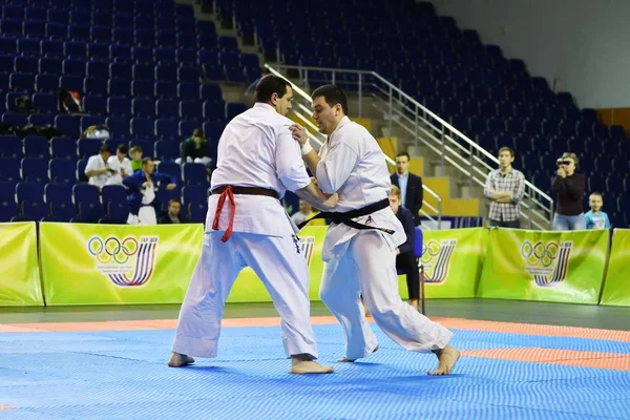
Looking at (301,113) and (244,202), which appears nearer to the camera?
(244,202)

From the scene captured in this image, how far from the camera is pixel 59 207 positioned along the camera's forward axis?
14102 mm

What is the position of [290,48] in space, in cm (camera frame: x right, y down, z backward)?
(-51, -336, -2066)

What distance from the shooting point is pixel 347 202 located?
595 centimetres

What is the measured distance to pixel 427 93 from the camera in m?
20.8

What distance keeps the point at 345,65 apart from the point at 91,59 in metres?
5.39

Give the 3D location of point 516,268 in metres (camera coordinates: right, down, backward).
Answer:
(2.78, 0.81, -13.72)

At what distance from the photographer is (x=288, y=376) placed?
555 centimetres

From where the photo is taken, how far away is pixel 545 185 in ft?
60.4

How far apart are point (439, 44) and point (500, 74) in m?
1.67

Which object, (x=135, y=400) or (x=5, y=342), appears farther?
(x=5, y=342)

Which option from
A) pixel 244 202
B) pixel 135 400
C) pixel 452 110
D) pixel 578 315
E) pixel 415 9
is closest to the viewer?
pixel 135 400

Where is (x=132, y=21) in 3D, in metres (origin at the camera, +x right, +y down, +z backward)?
(-3.73, -3.86, -20.31)

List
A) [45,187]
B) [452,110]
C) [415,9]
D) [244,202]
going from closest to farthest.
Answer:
[244,202], [45,187], [452,110], [415,9]

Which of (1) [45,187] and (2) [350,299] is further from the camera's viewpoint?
(1) [45,187]

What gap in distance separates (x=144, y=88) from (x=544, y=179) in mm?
7593

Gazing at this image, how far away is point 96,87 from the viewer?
17.6m

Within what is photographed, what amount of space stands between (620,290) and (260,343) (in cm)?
653

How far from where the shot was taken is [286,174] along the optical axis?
5633 millimetres

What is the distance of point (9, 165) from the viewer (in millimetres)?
14734

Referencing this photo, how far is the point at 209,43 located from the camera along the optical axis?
20.5 metres

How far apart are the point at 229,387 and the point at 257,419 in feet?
3.13

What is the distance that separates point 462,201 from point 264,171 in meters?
12.8
